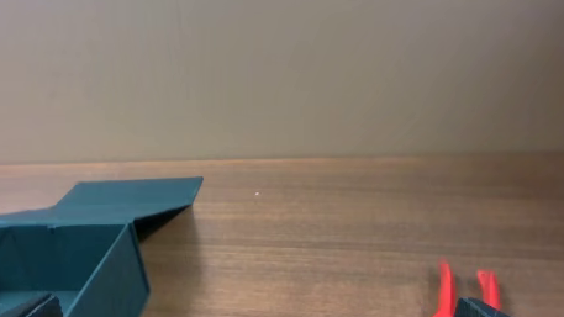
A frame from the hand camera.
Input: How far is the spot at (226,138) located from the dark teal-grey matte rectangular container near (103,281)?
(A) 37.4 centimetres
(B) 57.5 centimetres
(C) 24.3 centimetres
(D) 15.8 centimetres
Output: (A)
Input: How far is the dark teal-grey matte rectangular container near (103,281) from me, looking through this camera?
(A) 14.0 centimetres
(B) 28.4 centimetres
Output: (B)
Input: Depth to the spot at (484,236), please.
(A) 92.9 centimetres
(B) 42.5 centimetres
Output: (B)
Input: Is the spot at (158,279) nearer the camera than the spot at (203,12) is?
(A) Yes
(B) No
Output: (A)
